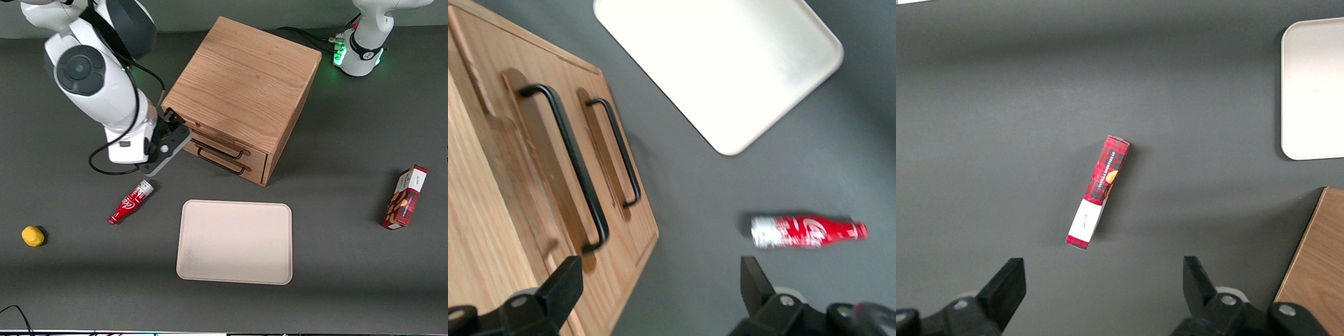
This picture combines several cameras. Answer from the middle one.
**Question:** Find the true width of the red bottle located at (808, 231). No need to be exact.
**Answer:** 0.06m

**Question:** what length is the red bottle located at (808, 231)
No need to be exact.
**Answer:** 0.20m

